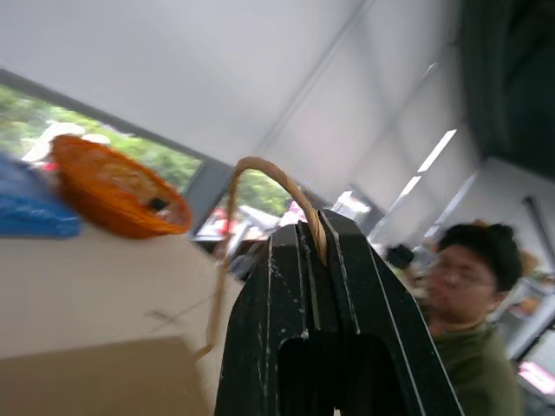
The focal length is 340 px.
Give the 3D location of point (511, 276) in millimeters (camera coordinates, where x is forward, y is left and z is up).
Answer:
(787, -544, -158)

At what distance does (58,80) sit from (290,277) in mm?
821

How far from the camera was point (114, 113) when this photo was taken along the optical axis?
0.856m

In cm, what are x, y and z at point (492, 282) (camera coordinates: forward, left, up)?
(79.5, -50.6, -17.4)

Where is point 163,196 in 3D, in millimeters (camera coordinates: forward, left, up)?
(731, 243, 28)

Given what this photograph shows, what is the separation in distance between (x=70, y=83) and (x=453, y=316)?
1024 mm

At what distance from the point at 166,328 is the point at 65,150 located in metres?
0.364

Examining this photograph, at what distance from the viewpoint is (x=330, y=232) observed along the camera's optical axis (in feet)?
0.249

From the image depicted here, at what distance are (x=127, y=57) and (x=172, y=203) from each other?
0.367 m

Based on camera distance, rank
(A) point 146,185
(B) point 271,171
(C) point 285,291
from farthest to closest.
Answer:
(A) point 146,185 → (B) point 271,171 → (C) point 285,291

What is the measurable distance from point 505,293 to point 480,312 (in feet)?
0.241

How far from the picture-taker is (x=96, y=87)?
772 millimetres

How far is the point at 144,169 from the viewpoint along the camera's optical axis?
0.736 metres

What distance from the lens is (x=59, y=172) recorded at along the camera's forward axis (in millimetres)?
514

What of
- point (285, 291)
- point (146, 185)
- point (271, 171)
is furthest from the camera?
point (146, 185)

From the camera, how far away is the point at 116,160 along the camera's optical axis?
69.9 centimetres

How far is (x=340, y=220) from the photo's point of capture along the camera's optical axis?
0.083 meters

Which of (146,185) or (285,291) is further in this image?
(146,185)

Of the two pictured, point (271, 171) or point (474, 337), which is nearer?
point (271, 171)

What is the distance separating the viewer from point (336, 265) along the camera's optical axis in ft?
0.219

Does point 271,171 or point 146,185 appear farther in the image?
point 146,185

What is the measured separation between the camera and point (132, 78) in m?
0.831

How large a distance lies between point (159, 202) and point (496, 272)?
0.777 m
